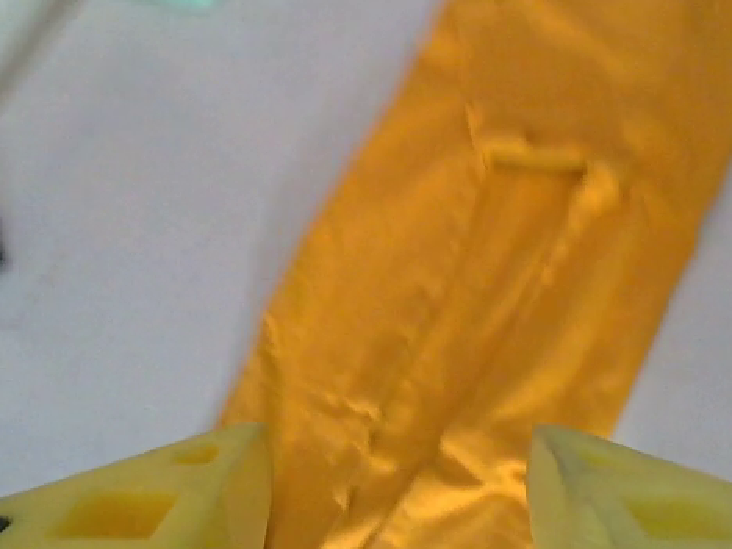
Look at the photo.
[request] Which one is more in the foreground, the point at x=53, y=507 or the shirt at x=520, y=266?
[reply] the point at x=53, y=507
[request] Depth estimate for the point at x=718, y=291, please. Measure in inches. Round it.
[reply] about 14 in
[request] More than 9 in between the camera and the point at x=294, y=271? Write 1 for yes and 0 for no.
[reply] 1
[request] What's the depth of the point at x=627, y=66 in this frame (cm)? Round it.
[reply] about 39 cm
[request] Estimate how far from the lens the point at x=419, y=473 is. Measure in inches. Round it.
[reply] about 14 in
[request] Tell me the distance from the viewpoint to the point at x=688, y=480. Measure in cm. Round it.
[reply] about 7 cm
